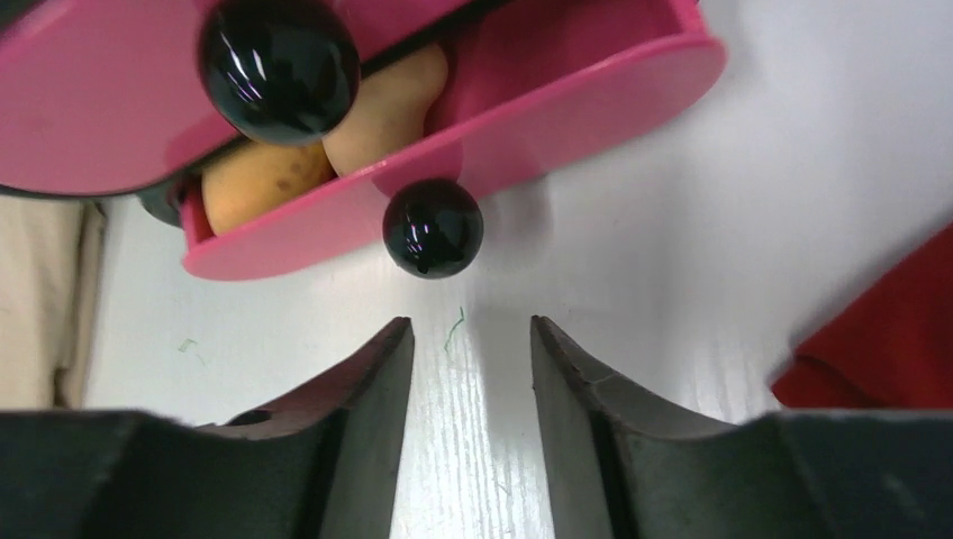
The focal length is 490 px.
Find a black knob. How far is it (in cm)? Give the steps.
Pixel: (279, 62)
Opposite edges: (200, 72), (359, 72)
Span in the image = 359 − 200 = 159 px
Real span ≈ 3.0 cm
Distance from the camera = focal length × real span / span in the image = 490 × 3.0 / 159 = 9.2 cm
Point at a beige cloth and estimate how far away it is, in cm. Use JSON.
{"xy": [51, 229], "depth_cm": 23.0}
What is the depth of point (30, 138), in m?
0.11
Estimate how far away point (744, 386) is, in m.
0.14
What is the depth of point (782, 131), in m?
0.15
